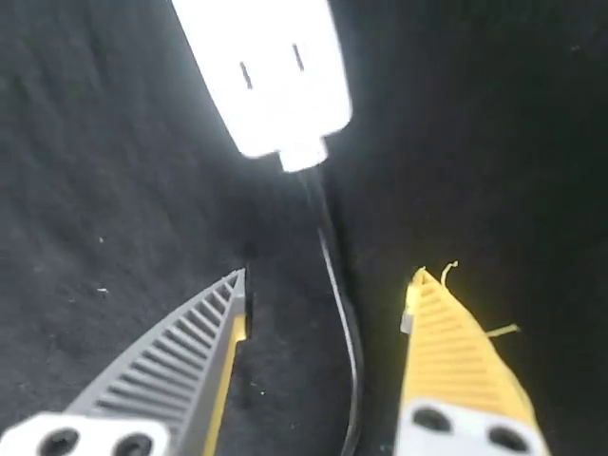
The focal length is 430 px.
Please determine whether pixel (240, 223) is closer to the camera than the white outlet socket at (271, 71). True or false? false
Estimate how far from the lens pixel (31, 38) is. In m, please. 0.111
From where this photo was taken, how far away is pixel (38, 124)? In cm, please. 11.7
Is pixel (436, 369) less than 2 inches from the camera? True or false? false
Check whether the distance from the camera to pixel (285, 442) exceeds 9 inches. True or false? false
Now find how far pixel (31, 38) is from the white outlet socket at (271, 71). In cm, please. 6.5
